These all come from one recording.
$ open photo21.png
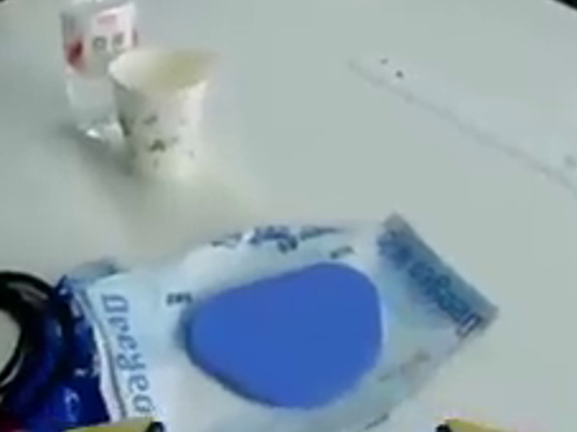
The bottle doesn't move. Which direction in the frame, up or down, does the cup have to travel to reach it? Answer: Up.
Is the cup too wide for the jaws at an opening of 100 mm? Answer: Nope.
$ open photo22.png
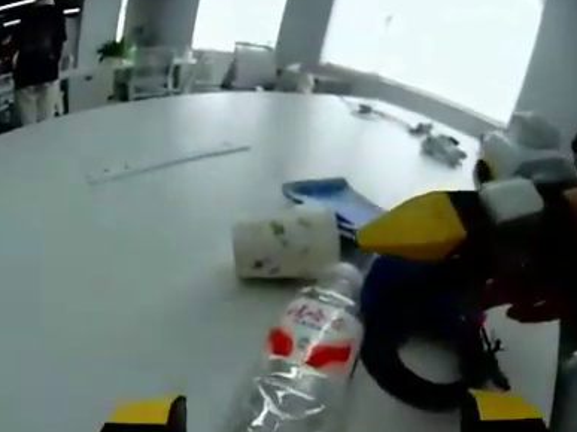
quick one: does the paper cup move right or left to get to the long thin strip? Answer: Left.
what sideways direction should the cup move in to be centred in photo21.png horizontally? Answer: Right.
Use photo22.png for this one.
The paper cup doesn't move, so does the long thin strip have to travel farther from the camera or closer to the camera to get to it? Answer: Closer.
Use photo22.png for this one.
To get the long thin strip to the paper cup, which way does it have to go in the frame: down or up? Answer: Down.
